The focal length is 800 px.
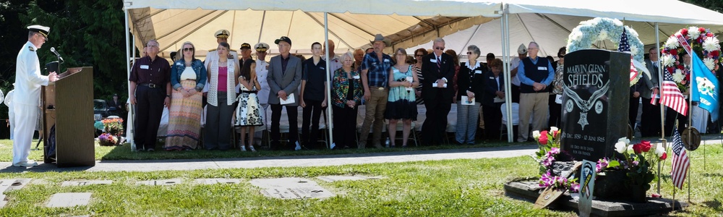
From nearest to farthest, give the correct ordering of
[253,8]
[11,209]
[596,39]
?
[11,209] → [596,39] → [253,8]

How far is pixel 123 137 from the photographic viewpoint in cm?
1622

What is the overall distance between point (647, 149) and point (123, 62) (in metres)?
27.8

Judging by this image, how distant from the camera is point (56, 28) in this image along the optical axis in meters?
31.6

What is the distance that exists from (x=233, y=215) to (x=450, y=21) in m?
10.4

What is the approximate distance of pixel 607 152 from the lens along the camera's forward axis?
6.16 metres

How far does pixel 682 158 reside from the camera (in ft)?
21.1

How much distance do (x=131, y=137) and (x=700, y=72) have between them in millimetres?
7924

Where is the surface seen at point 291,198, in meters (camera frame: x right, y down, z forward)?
(-0.59, 0.75, 6.66)

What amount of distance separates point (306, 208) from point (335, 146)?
21.7ft

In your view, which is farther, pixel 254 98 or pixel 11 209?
pixel 254 98

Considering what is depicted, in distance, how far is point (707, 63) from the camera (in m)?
8.45

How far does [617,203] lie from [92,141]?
6275 mm

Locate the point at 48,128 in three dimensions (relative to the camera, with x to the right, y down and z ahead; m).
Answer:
(-3.93, 0.25, 10.05)

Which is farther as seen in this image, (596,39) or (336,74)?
(336,74)

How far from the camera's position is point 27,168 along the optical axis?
369 inches

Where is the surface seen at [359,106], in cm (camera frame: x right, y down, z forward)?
(-3, -3, 1380)

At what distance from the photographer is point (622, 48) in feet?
22.6

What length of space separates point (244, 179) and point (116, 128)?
29.0 ft

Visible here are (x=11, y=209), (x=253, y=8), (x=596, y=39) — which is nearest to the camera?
(x=11, y=209)

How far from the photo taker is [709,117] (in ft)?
56.1

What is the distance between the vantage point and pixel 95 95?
3191 centimetres

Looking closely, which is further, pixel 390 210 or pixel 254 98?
pixel 254 98
